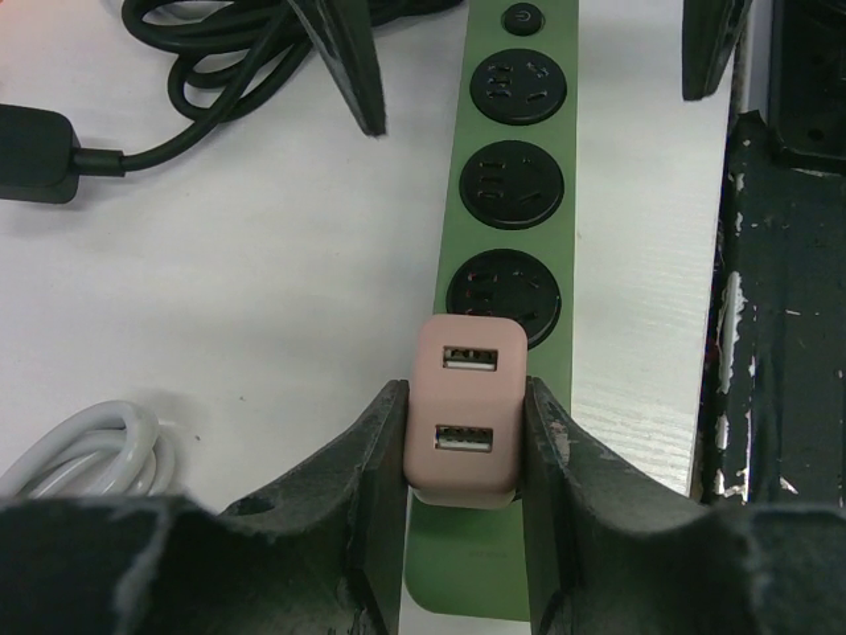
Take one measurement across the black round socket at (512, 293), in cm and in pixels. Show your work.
True size ≈ 3.6 cm
Endpoints: (458, 269), (558, 314)
Size in pixels = √((558 − 458)² + (314 − 269)²) = 110 px
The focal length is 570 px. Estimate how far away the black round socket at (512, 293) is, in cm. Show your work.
Depth = focal length × true size / size in pixels = 570 × 3.6 / 110 = 18.7 cm
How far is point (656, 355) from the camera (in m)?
0.205
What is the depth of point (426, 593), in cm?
15.4
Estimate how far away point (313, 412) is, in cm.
20.7
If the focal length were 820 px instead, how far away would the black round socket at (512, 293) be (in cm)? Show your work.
Depth = focal length × true size / size in pixels = 820 × 3.6 / 110 = 26.8 cm
